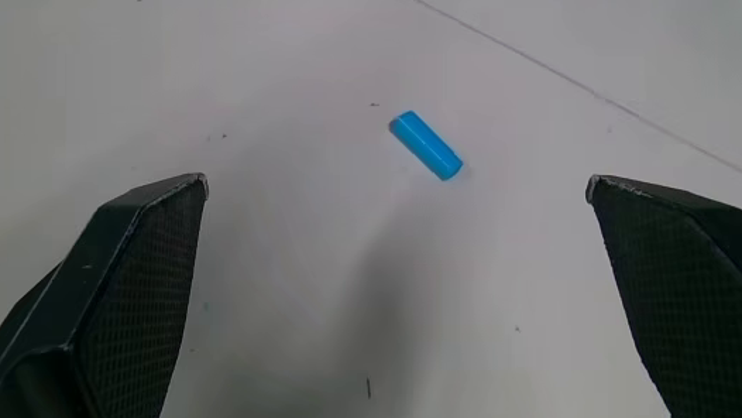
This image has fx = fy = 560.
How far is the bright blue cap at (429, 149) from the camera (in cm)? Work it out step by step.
Real size ≈ 3.4 cm
Opposite edges: (398, 117), (454, 174)
Size in the image = √((454 - 398)² + (174 - 117)²) = 80 px
Distance from the camera = focal length × real size / size in the image = 560 × 3.4 / 80 = 23.8 cm
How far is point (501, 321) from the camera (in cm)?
18.4
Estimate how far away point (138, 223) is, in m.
0.073
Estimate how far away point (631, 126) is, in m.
0.283
